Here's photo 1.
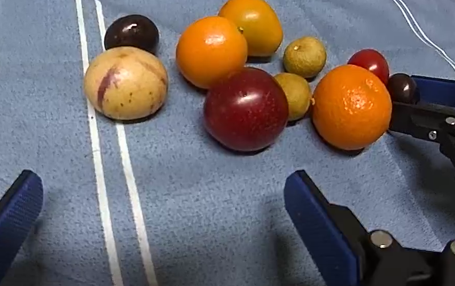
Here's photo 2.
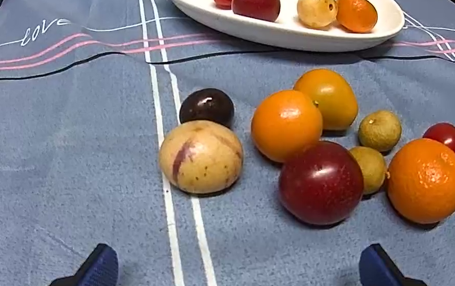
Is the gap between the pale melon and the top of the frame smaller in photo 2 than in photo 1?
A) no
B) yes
A
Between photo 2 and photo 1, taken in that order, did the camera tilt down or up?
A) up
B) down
B
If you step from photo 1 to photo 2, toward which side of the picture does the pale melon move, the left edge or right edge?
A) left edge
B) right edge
B
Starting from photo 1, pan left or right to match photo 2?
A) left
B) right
A
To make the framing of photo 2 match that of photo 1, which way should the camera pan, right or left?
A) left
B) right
B
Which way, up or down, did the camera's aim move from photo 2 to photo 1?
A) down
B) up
A
